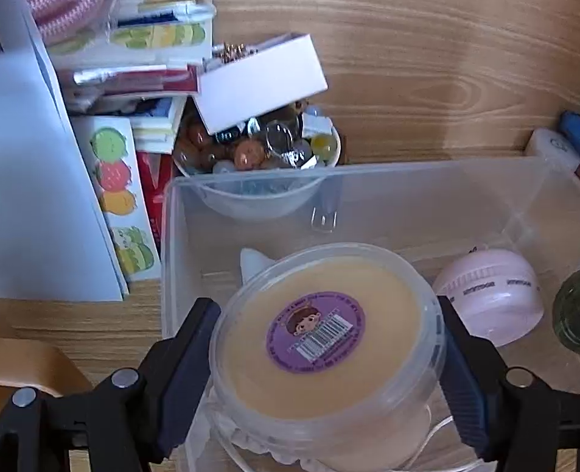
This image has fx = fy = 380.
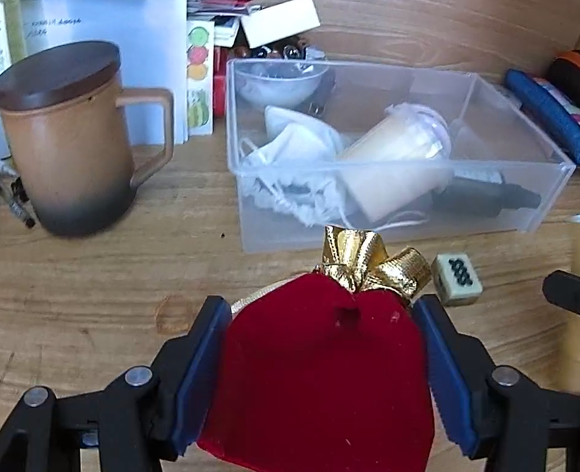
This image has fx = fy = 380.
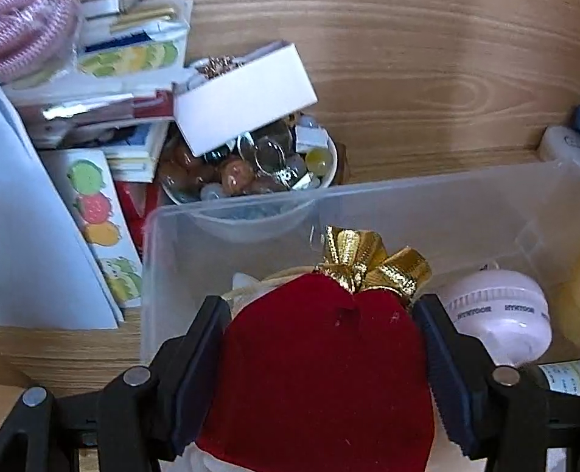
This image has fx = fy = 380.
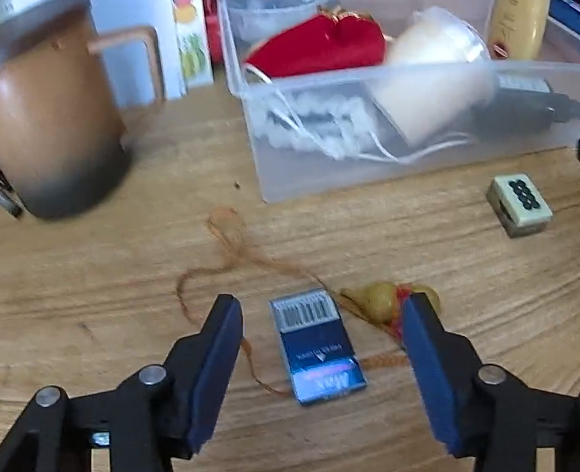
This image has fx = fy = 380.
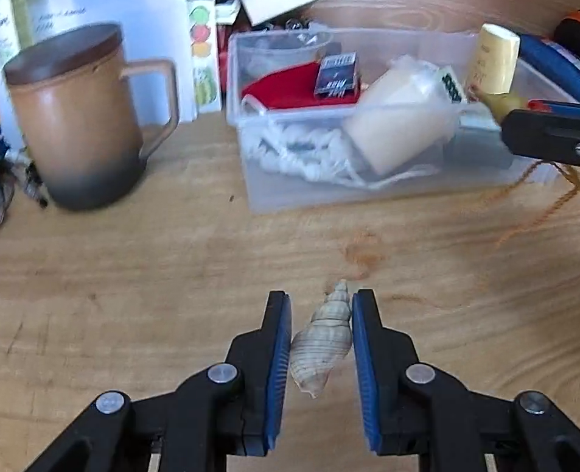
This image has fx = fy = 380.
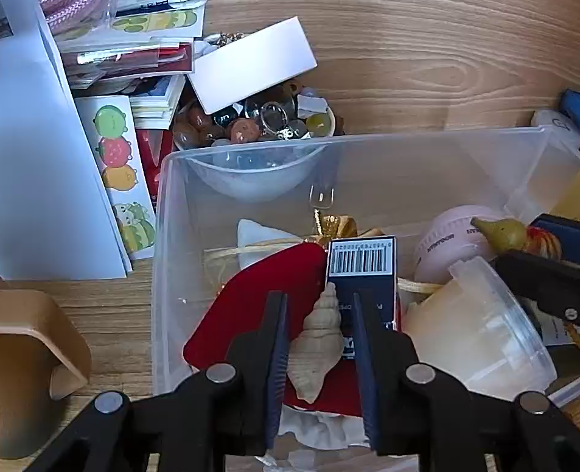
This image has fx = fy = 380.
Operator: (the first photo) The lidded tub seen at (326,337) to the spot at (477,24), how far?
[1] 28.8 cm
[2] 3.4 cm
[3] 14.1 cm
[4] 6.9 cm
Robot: 1
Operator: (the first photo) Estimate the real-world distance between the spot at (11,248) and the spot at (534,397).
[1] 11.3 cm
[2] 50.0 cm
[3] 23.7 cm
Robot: 3
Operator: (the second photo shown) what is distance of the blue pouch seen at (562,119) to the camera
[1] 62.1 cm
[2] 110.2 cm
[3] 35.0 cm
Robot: 3
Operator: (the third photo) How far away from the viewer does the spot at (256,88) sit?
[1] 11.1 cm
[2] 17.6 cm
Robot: 2
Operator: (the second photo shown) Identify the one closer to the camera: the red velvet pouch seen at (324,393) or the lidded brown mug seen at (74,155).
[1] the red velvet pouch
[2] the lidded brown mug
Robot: 1
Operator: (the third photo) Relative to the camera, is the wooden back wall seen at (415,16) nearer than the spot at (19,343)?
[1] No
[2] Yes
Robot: 1
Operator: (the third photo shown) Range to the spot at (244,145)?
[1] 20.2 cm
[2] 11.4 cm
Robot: 1
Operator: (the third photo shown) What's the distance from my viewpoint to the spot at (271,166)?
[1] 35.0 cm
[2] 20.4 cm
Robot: 2
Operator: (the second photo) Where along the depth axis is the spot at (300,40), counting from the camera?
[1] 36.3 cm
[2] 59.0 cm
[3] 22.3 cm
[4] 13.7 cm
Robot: 1
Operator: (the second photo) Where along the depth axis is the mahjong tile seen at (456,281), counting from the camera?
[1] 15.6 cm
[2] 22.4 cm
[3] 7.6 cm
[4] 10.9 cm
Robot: 2
